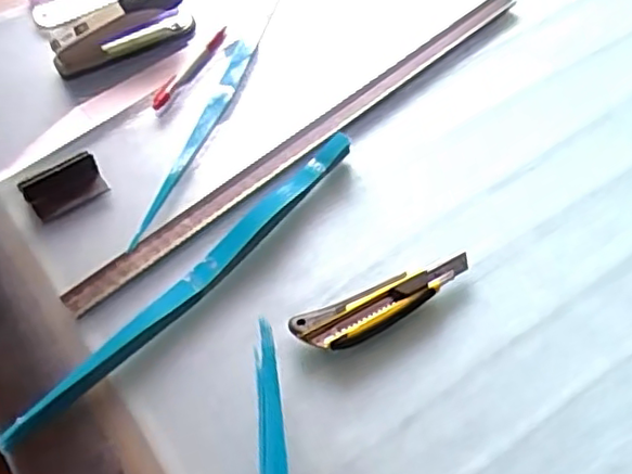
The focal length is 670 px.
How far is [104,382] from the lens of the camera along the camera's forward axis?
0.54m

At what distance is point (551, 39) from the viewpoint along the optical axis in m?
0.73

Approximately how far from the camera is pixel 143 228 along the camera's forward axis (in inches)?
23.33

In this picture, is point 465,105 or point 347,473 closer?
point 347,473

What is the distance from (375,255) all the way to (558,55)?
321 millimetres

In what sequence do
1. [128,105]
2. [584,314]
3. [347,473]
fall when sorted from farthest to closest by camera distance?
1. [128,105]
2. [584,314]
3. [347,473]

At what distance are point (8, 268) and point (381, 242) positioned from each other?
0.33 metres

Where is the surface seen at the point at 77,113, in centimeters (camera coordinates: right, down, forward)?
(-23.1, -11.9, 66.4)

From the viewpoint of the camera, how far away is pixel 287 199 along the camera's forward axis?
2.005 ft

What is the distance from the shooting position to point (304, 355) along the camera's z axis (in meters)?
0.54

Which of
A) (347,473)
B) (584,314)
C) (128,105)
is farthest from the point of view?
(128,105)

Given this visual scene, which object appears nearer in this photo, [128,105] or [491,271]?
[491,271]

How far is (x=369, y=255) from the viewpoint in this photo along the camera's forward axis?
60.1cm

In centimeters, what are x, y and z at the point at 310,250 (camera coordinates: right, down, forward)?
(-0.5, 1.2, 59.9)

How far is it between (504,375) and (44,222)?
425mm

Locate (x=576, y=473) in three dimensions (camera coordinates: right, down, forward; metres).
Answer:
(0.203, 0.184, 0.508)

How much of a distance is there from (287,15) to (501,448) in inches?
20.70

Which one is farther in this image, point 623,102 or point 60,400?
point 623,102

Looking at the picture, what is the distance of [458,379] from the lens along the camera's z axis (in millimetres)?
548

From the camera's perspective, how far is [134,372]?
0.54 metres

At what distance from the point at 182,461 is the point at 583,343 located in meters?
0.35

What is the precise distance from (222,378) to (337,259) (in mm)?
143

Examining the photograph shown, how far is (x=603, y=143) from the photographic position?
0.67 m
